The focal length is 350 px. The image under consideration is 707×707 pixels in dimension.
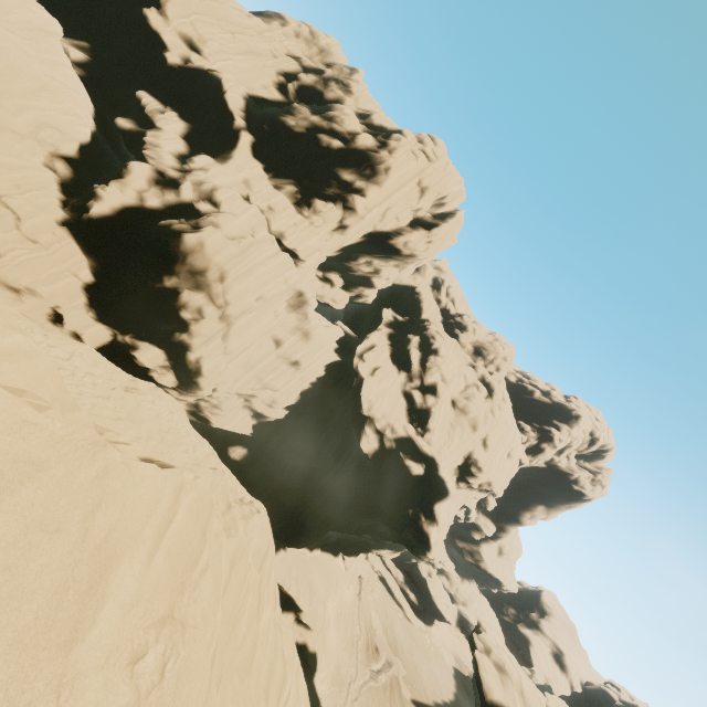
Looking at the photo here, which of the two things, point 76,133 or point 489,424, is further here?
point 489,424

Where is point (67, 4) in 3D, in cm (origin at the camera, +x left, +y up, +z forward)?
(2543, 3104, 3148)

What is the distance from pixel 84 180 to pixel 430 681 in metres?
67.5

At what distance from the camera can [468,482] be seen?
42.6 metres

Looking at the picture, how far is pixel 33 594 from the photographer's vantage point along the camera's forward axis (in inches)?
109

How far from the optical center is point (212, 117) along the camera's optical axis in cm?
3177

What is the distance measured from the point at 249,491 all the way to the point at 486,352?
38.7 meters

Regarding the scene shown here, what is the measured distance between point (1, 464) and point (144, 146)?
3235 centimetres

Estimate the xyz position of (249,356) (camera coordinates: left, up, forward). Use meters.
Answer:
(9.17, -0.24, 31.06)

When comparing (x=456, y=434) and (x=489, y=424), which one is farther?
(x=489, y=424)

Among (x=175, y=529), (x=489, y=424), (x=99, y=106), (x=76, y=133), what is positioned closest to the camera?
(x=175, y=529)

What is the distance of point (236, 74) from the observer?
34.4 m

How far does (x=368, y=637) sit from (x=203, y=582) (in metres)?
52.6

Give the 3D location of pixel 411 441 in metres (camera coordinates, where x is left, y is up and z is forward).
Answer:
(-5.83, -8.84, 35.56)

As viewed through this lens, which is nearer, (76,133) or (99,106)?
(76,133)

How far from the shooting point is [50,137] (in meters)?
24.4

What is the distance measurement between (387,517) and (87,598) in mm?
32341

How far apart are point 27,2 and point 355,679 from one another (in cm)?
6599

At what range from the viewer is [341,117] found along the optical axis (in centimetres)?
3188

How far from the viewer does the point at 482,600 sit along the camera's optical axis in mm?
75938

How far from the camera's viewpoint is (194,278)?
1031 inches

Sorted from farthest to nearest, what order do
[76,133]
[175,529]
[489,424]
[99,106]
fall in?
[489,424], [99,106], [76,133], [175,529]

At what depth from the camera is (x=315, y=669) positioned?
35.3 metres
